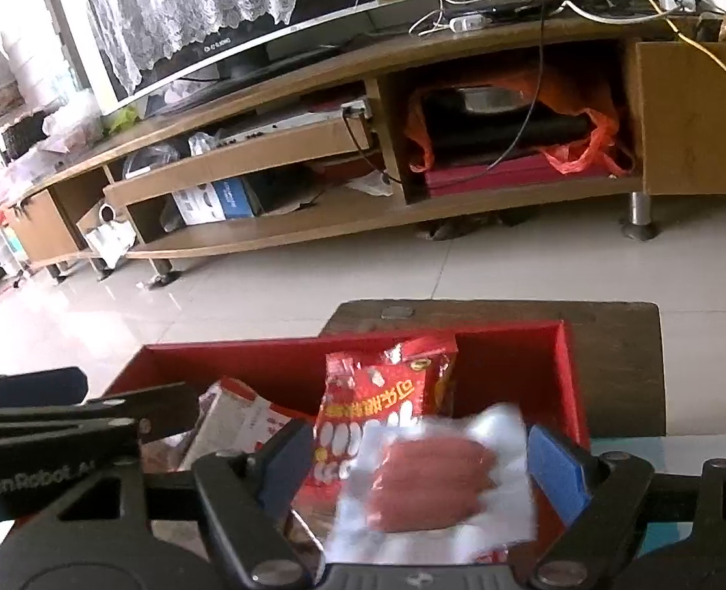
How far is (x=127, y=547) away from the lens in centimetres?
5.8

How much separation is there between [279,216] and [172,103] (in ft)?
1.923

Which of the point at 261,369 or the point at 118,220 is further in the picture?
the point at 118,220

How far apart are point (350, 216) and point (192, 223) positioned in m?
0.438

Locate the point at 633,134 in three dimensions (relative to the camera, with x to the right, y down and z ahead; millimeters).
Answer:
(407, -254, 633)

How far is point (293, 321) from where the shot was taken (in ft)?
2.833

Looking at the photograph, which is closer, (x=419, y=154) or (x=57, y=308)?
(x=419, y=154)

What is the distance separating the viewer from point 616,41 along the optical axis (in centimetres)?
63.4

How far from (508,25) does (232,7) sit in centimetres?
57.0

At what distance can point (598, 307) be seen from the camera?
0.324m

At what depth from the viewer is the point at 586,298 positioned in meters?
0.668

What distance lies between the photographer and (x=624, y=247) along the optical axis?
73.0 cm

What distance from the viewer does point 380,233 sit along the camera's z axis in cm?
100.6

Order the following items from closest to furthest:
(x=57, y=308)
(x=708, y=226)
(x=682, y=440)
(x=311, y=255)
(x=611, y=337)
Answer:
1. (x=682, y=440)
2. (x=611, y=337)
3. (x=708, y=226)
4. (x=311, y=255)
5. (x=57, y=308)

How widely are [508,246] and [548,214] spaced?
121mm

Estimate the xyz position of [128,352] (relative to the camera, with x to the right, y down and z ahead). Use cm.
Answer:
(-52.2, 12.1, 98.1)

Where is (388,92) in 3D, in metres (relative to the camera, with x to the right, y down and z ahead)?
(0.033, -0.316, 0.712)

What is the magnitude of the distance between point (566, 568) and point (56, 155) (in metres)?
1.466

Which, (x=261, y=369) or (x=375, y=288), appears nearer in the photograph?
(x=261, y=369)

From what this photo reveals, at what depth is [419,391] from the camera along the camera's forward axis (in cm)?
21.6

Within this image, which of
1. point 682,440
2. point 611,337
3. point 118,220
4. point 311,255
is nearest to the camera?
point 682,440

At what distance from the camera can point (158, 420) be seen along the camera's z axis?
155 mm

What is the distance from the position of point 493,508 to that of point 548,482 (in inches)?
0.84
